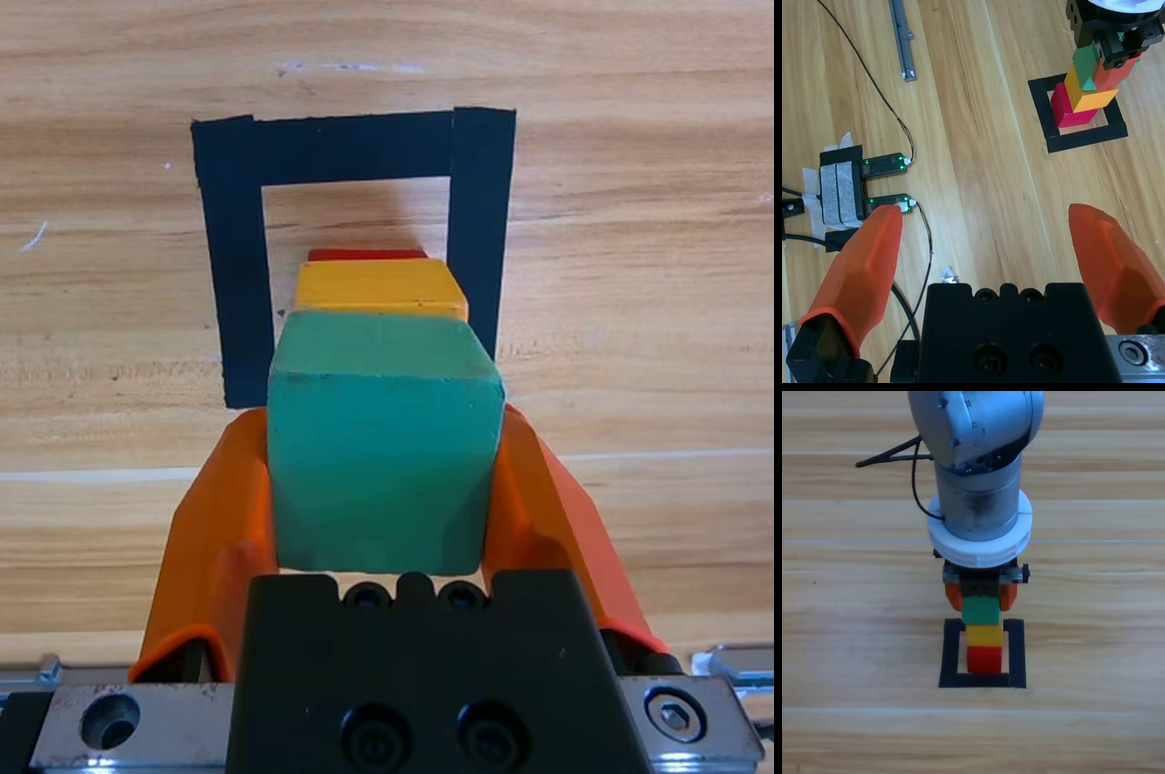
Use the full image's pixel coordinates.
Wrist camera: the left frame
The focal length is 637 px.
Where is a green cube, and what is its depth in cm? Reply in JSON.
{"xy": [379, 460], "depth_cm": 11.3}
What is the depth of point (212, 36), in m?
0.189
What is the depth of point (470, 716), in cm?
6.3
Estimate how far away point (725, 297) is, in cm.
22.6
